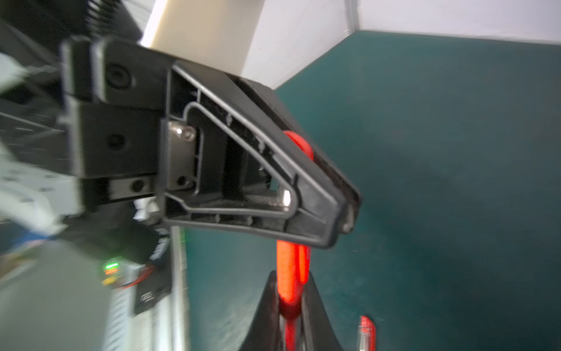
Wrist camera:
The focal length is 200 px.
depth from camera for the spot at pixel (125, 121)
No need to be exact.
The spot at pixel (125, 121) sits about 8 cm away.

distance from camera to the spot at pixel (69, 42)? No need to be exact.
About 7 cm from the camera.

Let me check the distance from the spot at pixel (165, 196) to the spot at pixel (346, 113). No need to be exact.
Best guess: 40 cm.

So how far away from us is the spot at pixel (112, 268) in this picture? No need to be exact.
Approximately 34 cm.

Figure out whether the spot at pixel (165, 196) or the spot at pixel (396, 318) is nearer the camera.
The spot at pixel (165, 196) is closest.

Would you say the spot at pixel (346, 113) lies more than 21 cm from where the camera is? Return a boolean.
true

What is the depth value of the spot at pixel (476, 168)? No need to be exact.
That's 26 cm.

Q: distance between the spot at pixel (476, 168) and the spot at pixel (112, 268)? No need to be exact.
The distance is about 58 cm.

